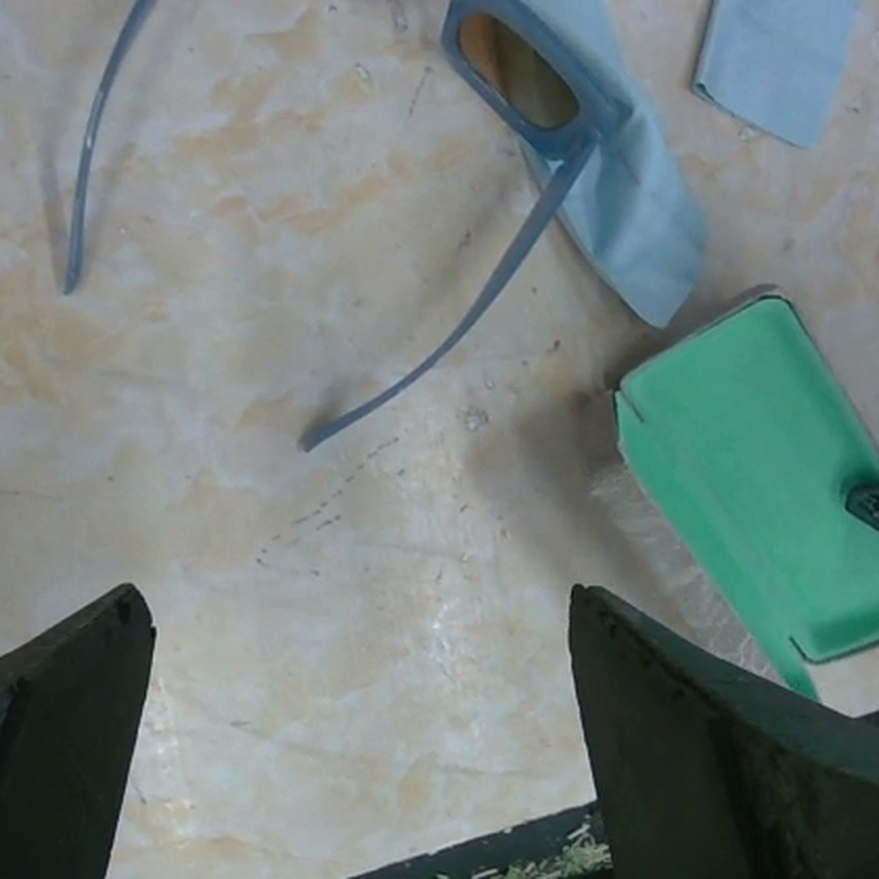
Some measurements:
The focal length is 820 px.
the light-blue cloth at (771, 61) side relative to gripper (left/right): right
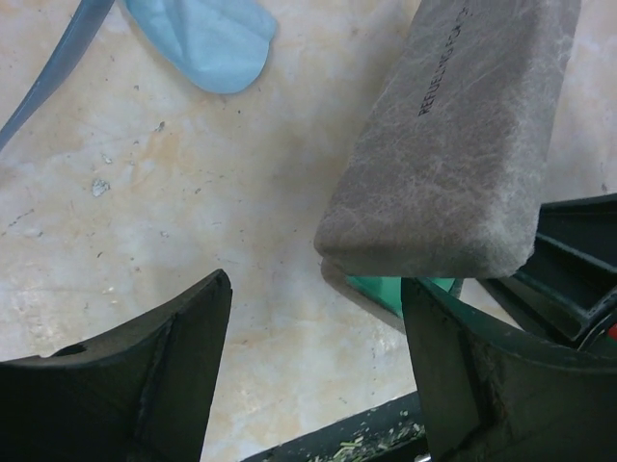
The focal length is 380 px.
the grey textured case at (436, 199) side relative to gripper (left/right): right
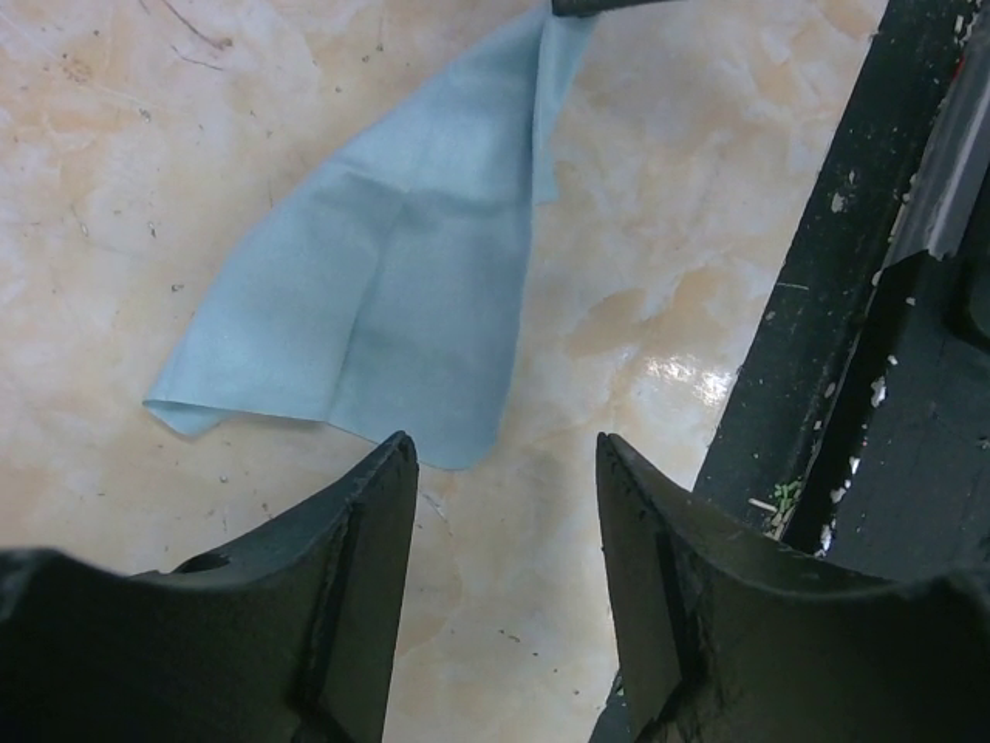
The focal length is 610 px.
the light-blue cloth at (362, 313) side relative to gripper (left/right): left
